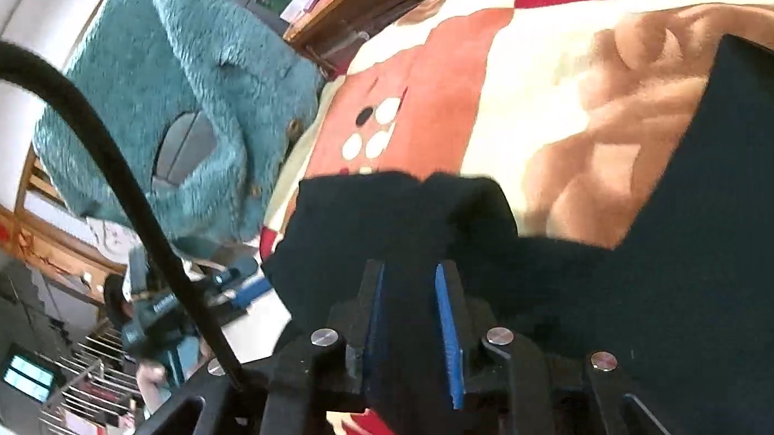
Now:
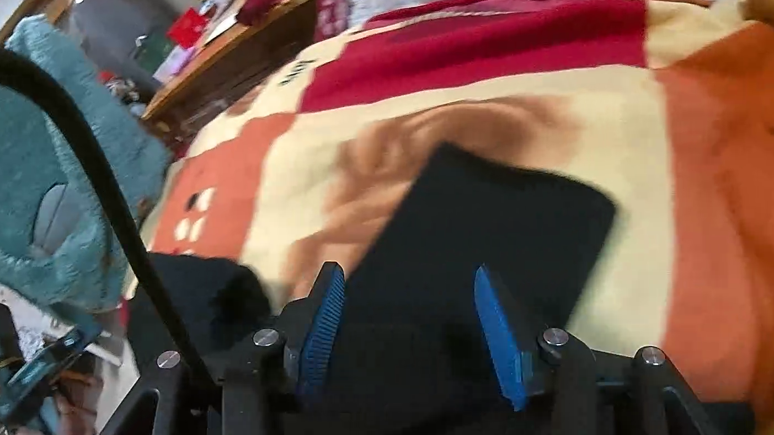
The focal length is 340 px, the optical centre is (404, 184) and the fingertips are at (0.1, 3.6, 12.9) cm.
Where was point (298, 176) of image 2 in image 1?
[536, 71]
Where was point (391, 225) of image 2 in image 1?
[694, 122]
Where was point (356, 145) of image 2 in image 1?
[616, 35]
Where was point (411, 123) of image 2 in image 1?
[682, 15]
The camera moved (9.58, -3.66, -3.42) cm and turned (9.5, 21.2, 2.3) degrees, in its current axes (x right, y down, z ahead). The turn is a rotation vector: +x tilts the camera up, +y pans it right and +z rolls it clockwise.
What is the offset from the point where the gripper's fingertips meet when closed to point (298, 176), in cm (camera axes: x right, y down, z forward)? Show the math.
Match in image 1: (536, 71)
Lens distortion: too large to triangulate
Depth by eye ≈ 27.7 cm
Right of the camera ≈ -8.9 cm
Down from the camera ≈ -0.7 cm
From the fingertips = (right, down, depth) - fingertips = (-8.9, -0.7, 27.7) - (0.1, 3.6, 12.9) = (-9.0, -4.3, 14.8) cm
Between the fingers? no
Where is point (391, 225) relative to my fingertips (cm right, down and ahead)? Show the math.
Match in image 1: (694, 122)
Lens distortion: too large to triangulate
Depth by eye ≈ 19.8 cm
Right of the camera = (x - centre x) × depth / focal length = (391 - 404) × 19.8 / 340 = -0.8 cm
Down from the camera = (y - centre y) × depth / focal length = (225 - 184) × 19.8 / 340 = 2.4 cm
From the fingertips = (right, down, depth) - fingertips = (-0.8, 2.4, 19.8) - (0.1, 3.6, 12.9) = (-0.9, -1.2, 6.9) cm
Between the fingers? no
